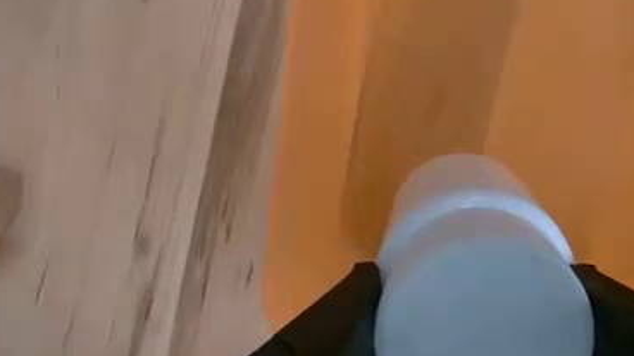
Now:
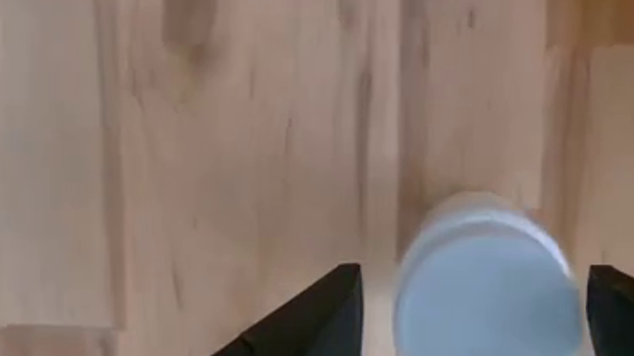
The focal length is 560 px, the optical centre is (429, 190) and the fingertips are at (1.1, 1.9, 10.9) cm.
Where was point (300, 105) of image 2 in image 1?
[84, 306]
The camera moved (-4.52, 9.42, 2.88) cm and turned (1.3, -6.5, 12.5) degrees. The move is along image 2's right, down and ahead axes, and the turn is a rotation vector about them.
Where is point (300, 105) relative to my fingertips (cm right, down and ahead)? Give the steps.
Match in image 1: (84, 306)
Lens distortion: small
Corrected for the turn = (84, 306) rotated by (-1.3, 6.5, -12.5) degrees = (196, 374)
Shift in y = 374 - 105 = 269 px
Pixels from centre = 374 - 190 = 184 px
Depth = (focal length · move down - pixels from centre · move ahead) / shift = (560 · 9.42 - 184 · 2.88) / 269 = (5275.2 - 529.92) / 269 = 4745.28 / 269 = 17.6 cm
Right of the camera = (x - centre x) · depth / focal length = (300 - 429) · 17.6 / 560 = -4.1 cm
Down from the camera = (y - centre y) · depth / focal length = (105 - 190) · 17.6 / 560 = -2.7 cm
From the fingertips = (right, down, depth) - fingertips = (-4.1, -2.7, 17.6) - (1.1, 1.9, 10.9) = (-5.2, -4.6, 6.7) cm
Between the fingers? no
